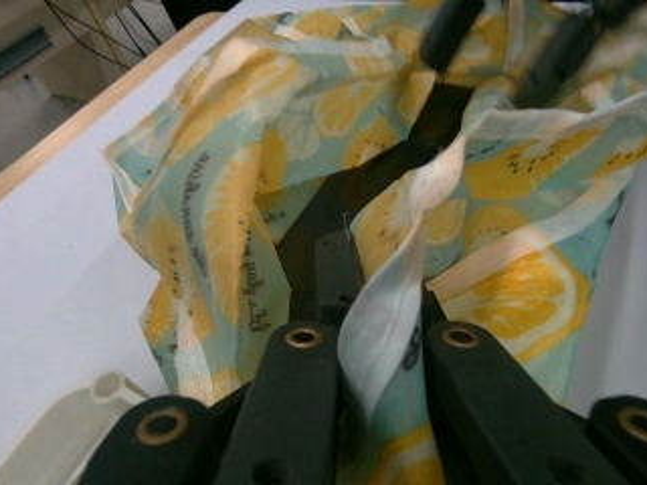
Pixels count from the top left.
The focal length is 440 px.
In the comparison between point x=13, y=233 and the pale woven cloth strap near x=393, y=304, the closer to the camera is the pale woven cloth strap near x=393, y=304.
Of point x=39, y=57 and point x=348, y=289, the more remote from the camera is point x=39, y=57.
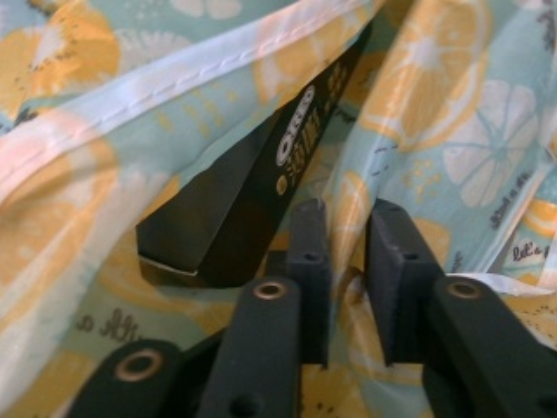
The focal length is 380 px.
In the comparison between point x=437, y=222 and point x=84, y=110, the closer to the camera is point x=84, y=110.
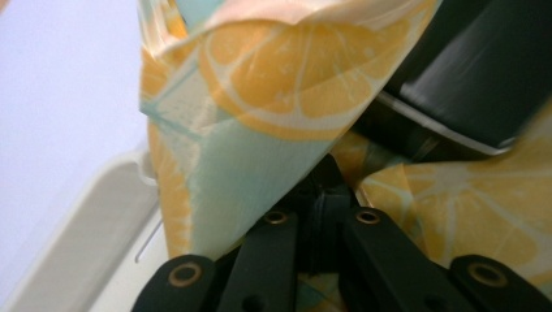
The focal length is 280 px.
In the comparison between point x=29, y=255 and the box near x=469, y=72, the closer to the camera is the box near x=469, y=72.
